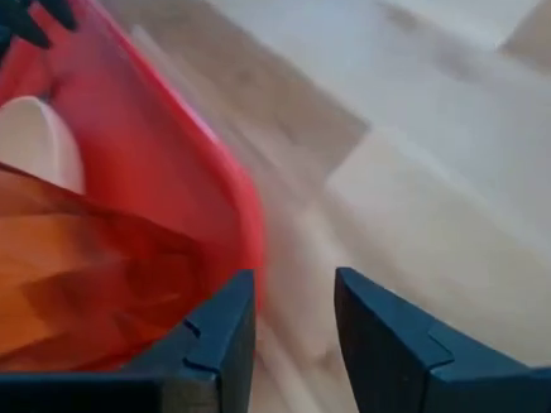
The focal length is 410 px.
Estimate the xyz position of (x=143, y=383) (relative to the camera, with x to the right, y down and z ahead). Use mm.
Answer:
(-11, 15, 34)

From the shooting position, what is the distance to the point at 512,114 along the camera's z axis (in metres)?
0.14

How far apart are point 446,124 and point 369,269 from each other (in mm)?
60

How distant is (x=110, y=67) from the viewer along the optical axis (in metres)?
0.32

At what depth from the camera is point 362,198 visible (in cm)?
16.3

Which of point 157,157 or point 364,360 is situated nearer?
point 364,360

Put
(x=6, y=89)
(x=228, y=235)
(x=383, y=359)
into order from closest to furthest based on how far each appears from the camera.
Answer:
1. (x=383, y=359)
2. (x=228, y=235)
3. (x=6, y=89)

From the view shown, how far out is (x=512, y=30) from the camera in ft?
0.48

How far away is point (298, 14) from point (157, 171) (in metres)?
0.12

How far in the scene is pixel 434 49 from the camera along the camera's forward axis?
162 mm

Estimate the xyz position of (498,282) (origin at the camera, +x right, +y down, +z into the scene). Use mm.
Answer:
(69, 23, 128)

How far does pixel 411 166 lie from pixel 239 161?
0.09 meters

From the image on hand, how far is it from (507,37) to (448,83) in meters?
0.02

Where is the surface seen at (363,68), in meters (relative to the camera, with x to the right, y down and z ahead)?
(0.038, -0.059, 0.179)

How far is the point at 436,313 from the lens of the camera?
13.6cm

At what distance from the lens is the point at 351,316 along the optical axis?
9.0cm

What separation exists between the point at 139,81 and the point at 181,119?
2.80 inches

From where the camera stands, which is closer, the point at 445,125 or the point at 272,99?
the point at 445,125

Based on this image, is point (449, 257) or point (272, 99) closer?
point (449, 257)

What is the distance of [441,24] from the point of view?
6.39 inches

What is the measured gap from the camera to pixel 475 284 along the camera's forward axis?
0.13m

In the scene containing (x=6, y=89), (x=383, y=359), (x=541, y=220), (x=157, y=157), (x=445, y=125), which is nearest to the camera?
(x=383, y=359)
